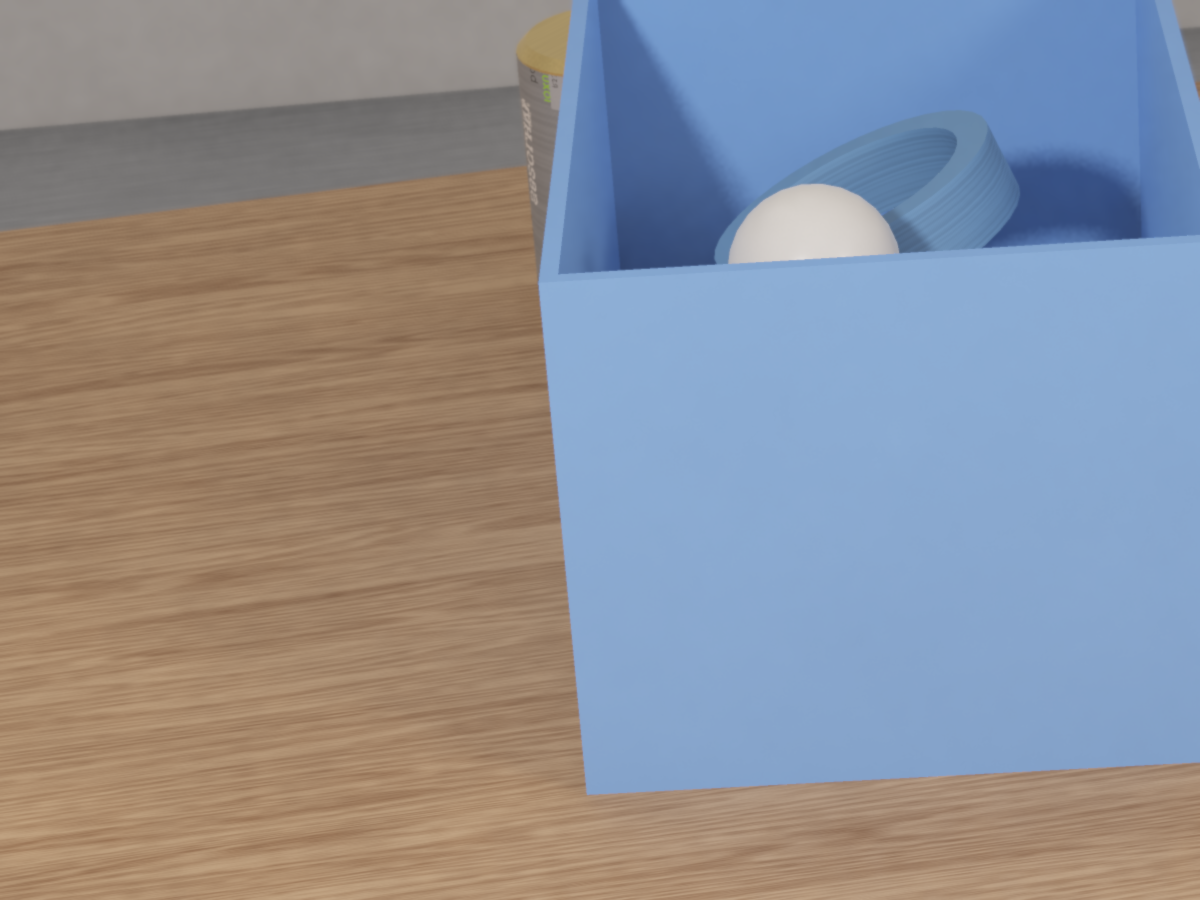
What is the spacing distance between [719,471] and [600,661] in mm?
73

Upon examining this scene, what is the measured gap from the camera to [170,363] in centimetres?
158.4

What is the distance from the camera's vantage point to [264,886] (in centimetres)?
122.5

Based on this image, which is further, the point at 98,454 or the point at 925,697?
the point at 98,454

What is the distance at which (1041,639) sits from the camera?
4.037 feet

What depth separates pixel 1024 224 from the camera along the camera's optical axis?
4.890 ft

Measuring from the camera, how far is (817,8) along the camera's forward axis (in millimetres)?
1458

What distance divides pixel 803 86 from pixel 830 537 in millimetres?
296

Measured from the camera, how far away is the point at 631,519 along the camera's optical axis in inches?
47.96

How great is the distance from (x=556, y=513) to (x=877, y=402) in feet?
0.851

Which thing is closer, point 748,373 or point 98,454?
point 748,373

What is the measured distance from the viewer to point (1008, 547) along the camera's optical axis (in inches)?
47.95

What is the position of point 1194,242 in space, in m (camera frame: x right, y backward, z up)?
(0.169, -1.175, 0.059)

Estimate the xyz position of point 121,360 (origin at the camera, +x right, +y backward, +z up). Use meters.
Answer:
(-0.184, -1.590, 0.034)

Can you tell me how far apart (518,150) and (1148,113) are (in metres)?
2.246

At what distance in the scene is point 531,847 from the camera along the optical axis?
48.54 inches

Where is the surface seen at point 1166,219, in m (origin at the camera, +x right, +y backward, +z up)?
(0.188, -1.367, 0.076)

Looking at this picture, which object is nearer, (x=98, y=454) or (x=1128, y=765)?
(x=1128, y=765)

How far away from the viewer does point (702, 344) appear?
3.915 ft

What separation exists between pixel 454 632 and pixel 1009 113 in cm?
28.7

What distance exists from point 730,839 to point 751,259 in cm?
17.3
